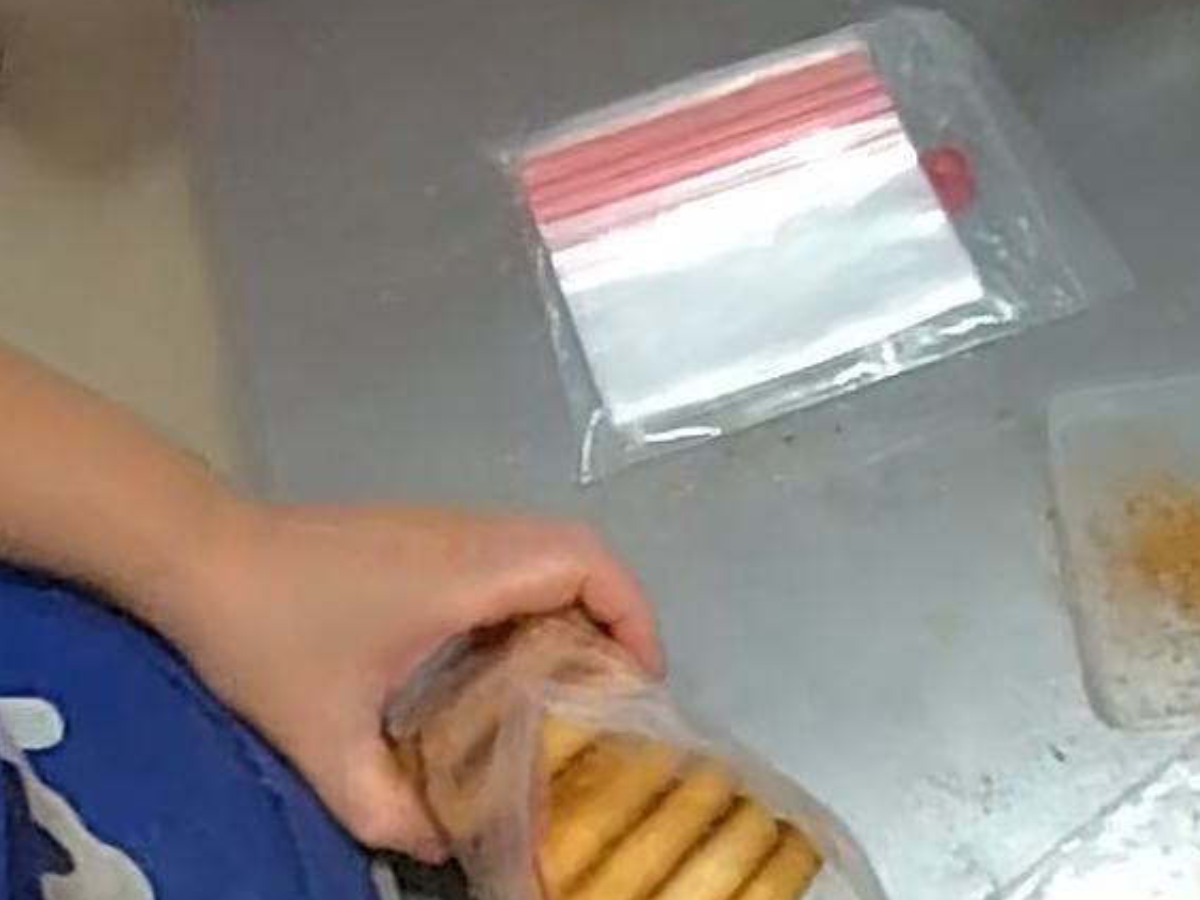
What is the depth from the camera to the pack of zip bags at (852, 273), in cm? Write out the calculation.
Opposite edges: (544, 312), (1044, 144)
True size across the view ≈ 22.3 cm
Apparent size = sqrt((1044 - 544)^2 + (312 - 144)^2) = 527 px
Focal length ≈ 1490 px
Depth = focal length * true size / apparent size = 1490 * 22.3 / 527 = 63.0 cm
